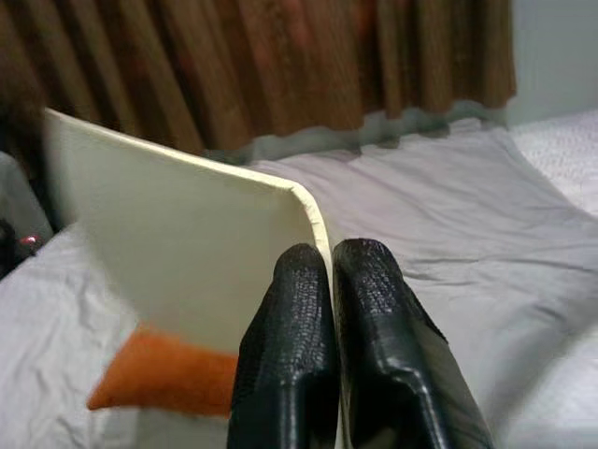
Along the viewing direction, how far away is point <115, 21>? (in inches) ~42.3 inches
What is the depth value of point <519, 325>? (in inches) ~17.5 inches
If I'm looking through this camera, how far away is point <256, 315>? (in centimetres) ~7.1 centimetres
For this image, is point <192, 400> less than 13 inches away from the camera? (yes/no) No
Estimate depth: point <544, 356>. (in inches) ~17.8 inches
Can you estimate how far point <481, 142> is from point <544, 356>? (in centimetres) ~73.4 centimetres
